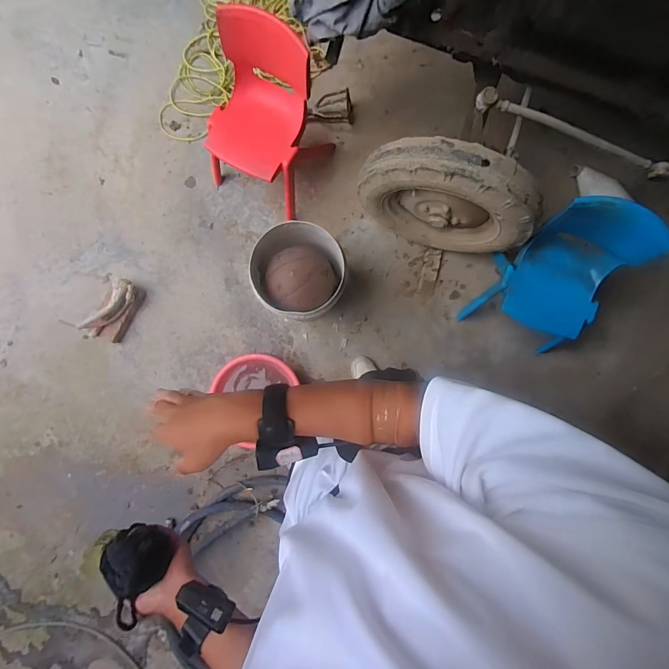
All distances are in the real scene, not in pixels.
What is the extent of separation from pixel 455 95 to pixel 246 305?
4.021 feet

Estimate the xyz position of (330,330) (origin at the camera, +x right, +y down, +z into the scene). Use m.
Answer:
(-0.015, -0.015, 1.434)

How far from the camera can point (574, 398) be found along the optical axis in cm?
157.8

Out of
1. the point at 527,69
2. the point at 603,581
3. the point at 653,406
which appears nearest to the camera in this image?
the point at 603,581

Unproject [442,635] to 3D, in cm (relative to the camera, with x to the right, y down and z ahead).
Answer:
(4.9, 13.5, 16.0)

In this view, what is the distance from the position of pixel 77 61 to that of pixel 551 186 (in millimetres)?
2076

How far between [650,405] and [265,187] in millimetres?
1759

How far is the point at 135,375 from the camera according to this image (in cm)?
143.4

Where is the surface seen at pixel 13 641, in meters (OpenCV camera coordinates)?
(-1.228, 1.176, 1.362)

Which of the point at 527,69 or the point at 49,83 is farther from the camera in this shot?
the point at 49,83

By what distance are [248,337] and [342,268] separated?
0.544 m

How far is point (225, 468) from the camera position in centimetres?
140.9

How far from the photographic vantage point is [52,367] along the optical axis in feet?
4.657

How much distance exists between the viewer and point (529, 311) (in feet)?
4.072

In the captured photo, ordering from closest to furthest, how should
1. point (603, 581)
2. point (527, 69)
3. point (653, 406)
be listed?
1. point (603, 581)
2. point (527, 69)
3. point (653, 406)

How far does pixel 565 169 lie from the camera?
1.451 meters

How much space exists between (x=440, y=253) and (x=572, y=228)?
472 millimetres

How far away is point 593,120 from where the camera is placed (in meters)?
1.118

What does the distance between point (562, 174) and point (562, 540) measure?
170.7 centimetres

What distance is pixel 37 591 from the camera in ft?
4.445

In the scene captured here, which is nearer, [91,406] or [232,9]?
[232,9]

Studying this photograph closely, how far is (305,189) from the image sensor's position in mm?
1474

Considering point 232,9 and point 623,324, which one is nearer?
point 232,9
